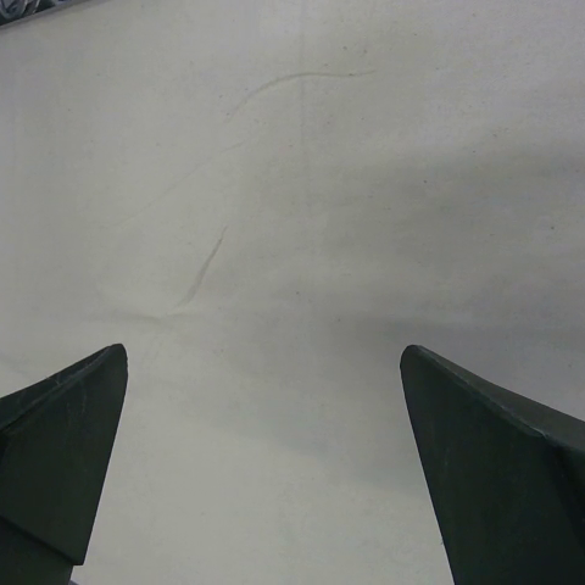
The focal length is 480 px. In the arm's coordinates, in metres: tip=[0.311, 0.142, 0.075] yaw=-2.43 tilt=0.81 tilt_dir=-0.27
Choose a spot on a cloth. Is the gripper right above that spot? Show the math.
Cloth: pixel (267, 194)
Spot straight below the gripper: (339, 314)
Gap right in the picture ≈ -0.033 m
Gap up in the picture ≈ 0.049 m
Picture right, in the arm's axes = (cos(yaw), sin(yaw)) = (cos(-2.43), sin(-2.43)) = (-0.757, -0.653)
Picture up, in the arm's axes = (-sin(yaw), cos(yaw)) = (0.653, -0.757)
Move = gap right × picture right + gap up × picture up = -0.033 × (-0.757, -0.653) + 0.049 × (0.653, -0.757) = (0.057, -0.016) m
New position = tip + move = (0.311, 0.142) + (0.057, -0.016) = (0.368, 0.126) m
Length of the move = √(0.057² + (-0.016)²) = 0.059 m
Lined up (within 0.02 m)? 0.059 ≥ 0.02, so no
